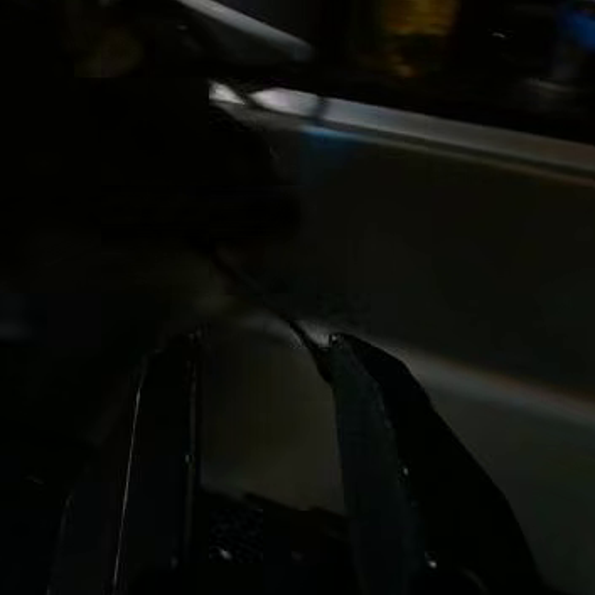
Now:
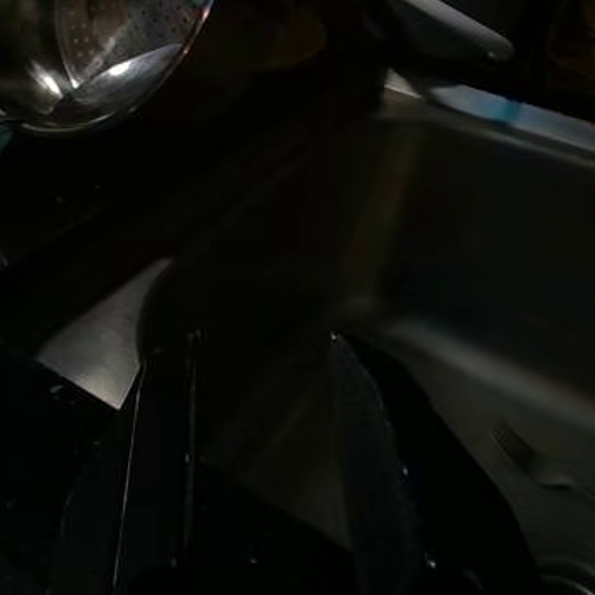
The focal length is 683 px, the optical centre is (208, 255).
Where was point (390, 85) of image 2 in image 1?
[215, 95]
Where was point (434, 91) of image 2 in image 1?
[253, 96]
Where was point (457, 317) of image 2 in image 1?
[308, 301]
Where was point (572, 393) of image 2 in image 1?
[416, 354]
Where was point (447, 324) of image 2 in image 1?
[300, 308]
